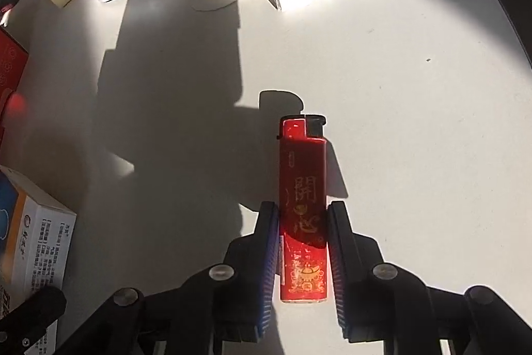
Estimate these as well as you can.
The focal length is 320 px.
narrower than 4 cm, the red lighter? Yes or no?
Yes.

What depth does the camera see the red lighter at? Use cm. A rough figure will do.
Around 12 cm.

